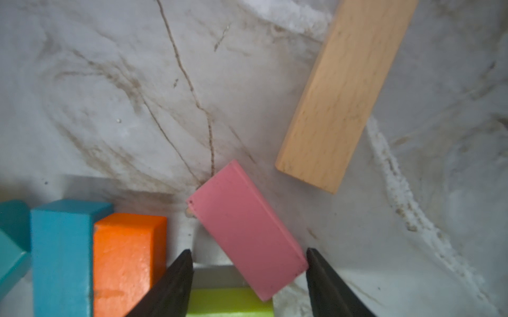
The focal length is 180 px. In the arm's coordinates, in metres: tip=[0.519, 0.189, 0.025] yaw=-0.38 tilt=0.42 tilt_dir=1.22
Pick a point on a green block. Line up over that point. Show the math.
Green block: pixel (227, 302)
Spot straight below the gripper: (251, 259)
Offset right in the image ≈ -0.012 m
Offset up in the image ≈ -0.018 m
Image right, in the arm's axes = (cos(yaw), sin(yaw)) = (cos(-0.38), sin(-0.38)) = (0.929, -0.371)
Image up, in the arm's axes = (-sin(yaw), cos(yaw)) = (0.371, 0.929)
Move = offset right × image right + offset up × image up = -0.012 × (0.929, -0.371) + (-0.018) × (0.371, 0.929) = (-0.018, -0.012) m
Goal = tip + move = (0.519, 0.189) + (-0.018, -0.012) = (0.501, 0.177) m
Distance to move = √((-0.018)² + (-0.012)²) = 0.022 m
Lined up before moving (within 0.02 m)? 0.022 ≥ 0.02, so no
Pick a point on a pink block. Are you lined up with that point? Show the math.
Pink block: pixel (247, 235)
Spot straight below the gripper: (251, 259)
Offset right in the image ≈ -0.002 m
Offset up in the image ≈ 0.018 m
Image right, in the arm's axes = (cos(yaw), sin(yaw)) = (cos(-0.38), sin(-0.38)) = (0.929, -0.371)
Image up, in the arm's axes = (-sin(yaw), cos(yaw)) = (0.371, 0.929)
Move = offset right × image right + offset up × image up = -0.002 × (0.929, -0.371) + 0.018 × (0.371, 0.929) = (0.005, 0.017) m
Goal = tip + move = (0.519, 0.189) + (0.005, 0.017) = (0.524, 0.206) m
Distance to move = √(0.005² + 0.017²) = 0.018 m
Lined up (within 0.02 m)? 0.018 < 0.02, so yes
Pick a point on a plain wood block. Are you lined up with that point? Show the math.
Plain wood block: pixel (343, 96)
Spot straight below the gripper: (251, 259)
Offset right in the image ≈ 0.041 m
Offset up in the image ≈ 0.076 m
Image right, in the arm's axes = (cos(yaw), sin(yaw)) = (cos(-0.38), sin(-0.38)) = (0.929, -0.371)
Image up, in the arm's axes = (-sin(yaw), cos(yaw)) = (0.371, 0.929)
Move = offset right × image right + offset up × image up = 0.041 × (0.929, -0.371) + 0.076 × (0.371, 0.929) = (0.066, 0.055) m
Goal = tip + move = (0.519, 0.189) + (0.066, 0.055) = (0.585, 0.244) m
Distance to move = √(0.066² + 0.055²) = 0.086 m
Lined up (within 0.02 m)? 0.086 ≥ 0.02, so no
